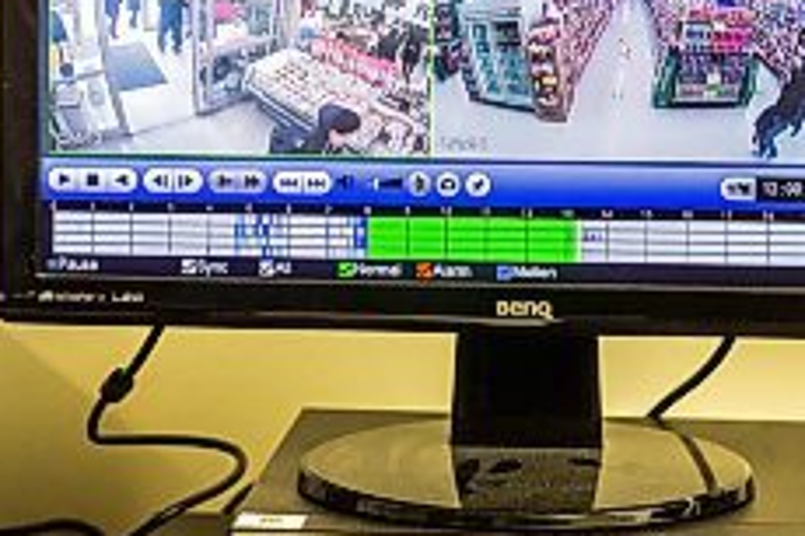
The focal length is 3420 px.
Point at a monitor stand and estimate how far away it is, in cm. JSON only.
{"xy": [526, 453], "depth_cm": 163.9}
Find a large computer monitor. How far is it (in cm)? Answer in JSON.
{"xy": [537, 36], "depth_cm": 162.9}
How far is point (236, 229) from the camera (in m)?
1.64
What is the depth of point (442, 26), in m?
1.63
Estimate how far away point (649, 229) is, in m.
1.62
